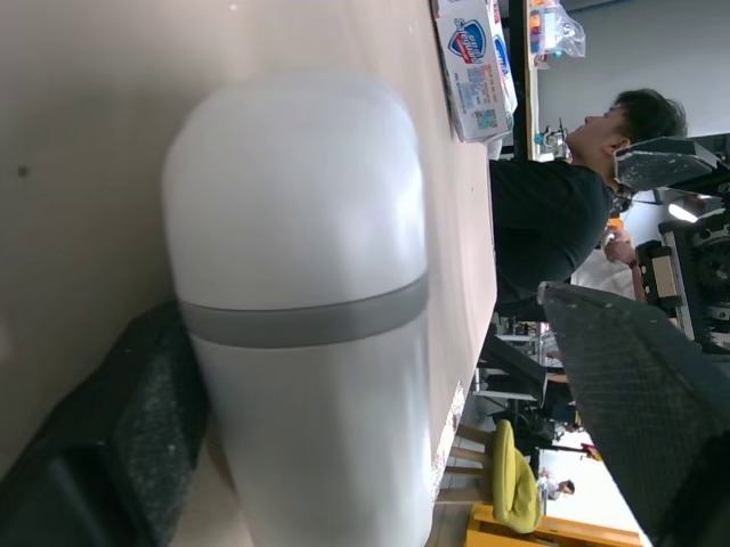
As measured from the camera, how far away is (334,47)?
16.3cm

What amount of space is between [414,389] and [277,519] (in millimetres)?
35

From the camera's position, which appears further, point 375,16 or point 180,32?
point 375,16

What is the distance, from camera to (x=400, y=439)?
7.9 cm

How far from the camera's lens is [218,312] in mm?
68

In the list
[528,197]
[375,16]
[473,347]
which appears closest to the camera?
[375,16]

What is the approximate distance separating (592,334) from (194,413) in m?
0.071

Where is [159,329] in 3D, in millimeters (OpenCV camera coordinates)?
(-33, 9, 71)

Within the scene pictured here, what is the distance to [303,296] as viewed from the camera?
0.214 feet

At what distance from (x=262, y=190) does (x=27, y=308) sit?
0.039m

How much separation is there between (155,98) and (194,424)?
0.062 meters

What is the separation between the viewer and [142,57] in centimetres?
8.3

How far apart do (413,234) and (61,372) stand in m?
0.059

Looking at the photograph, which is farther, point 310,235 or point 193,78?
point 193,78

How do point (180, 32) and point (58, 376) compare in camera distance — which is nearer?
point (58, 376)

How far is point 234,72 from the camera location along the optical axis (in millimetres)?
108

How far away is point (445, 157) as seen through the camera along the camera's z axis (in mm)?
329

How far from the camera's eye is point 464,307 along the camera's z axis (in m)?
0.391

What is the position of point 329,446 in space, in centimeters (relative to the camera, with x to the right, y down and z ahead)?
(-0.6, 2.8, 7.3)

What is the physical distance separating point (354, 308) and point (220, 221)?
0.076 feet

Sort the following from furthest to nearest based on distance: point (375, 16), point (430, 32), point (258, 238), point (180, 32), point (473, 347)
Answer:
point (473, 347) > point (430, 32) > point (375, 16) > point (180, 32) > point (258, 238)

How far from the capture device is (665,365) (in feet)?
0.206

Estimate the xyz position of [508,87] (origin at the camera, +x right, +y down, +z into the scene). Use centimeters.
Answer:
(10.5, -13.8, 32.8)
